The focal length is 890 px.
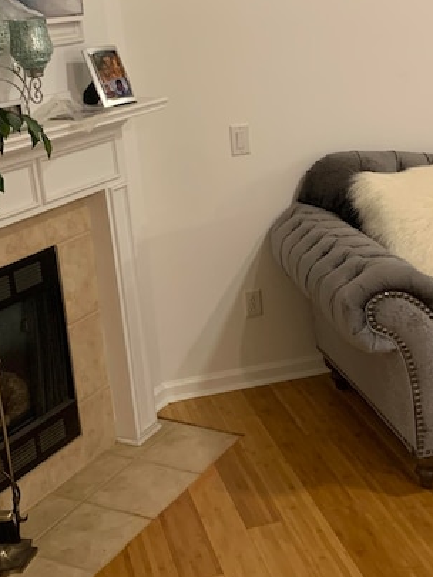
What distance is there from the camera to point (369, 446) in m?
2.91

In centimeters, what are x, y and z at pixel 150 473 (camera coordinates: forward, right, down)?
(289, -21, 59)

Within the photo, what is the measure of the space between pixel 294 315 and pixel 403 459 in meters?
0.80

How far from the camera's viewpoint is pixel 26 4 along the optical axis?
2501 mm

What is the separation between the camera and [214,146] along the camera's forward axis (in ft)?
10.3

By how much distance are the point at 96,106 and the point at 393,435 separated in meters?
1.43

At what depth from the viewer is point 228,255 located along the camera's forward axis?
327 centimetres

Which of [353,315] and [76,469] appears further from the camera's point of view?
[76,469]

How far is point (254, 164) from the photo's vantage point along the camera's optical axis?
318 cm

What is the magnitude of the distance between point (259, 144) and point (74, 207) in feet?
2.45

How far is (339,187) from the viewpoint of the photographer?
306 cm

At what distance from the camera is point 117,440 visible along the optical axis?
123 inches

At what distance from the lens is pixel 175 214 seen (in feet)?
10.4

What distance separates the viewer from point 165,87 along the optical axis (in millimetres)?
3036

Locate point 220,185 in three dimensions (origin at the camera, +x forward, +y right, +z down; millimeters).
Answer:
(3179, 14, -370)

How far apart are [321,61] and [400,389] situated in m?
1.26

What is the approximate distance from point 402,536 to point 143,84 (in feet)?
5.50

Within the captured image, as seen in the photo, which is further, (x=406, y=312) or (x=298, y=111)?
(x=298, y=111)

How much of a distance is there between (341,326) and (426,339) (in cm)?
24

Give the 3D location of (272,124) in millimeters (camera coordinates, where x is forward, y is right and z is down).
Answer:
(3154, 202, -589)
